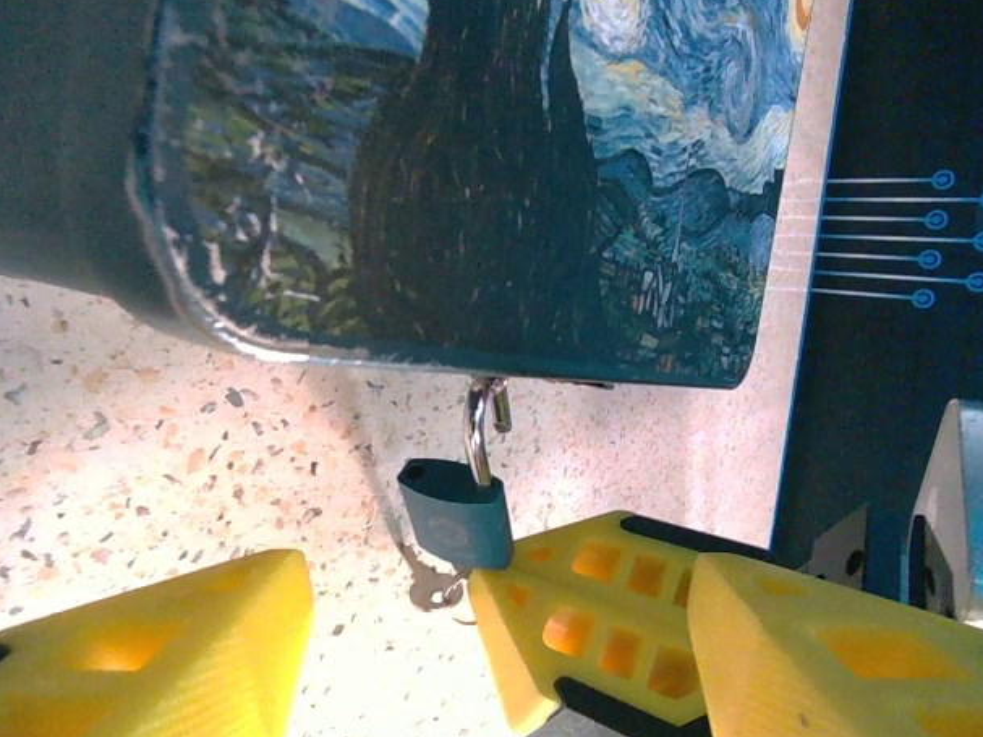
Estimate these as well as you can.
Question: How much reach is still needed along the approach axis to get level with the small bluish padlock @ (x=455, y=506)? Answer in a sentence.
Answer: The remaining forward travel before the fingers are even with the small bluish padlock @ (x=455, y=506) is 0.040 meters.

